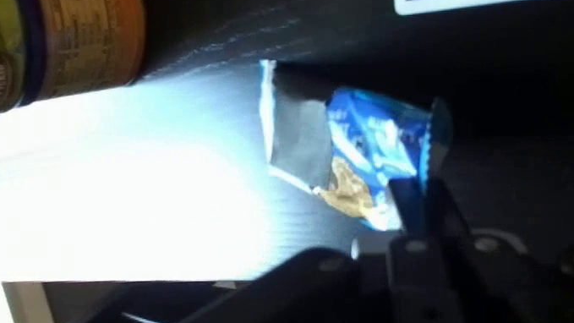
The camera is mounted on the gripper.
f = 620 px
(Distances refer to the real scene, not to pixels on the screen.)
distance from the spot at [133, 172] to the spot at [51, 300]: 100.4 cm.
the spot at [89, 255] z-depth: 42.2 cm.
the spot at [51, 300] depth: 125.0 cm.
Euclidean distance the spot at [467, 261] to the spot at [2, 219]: 47.0 cm.
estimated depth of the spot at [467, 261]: 12.1 cm.
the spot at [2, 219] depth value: 50.9 cm.
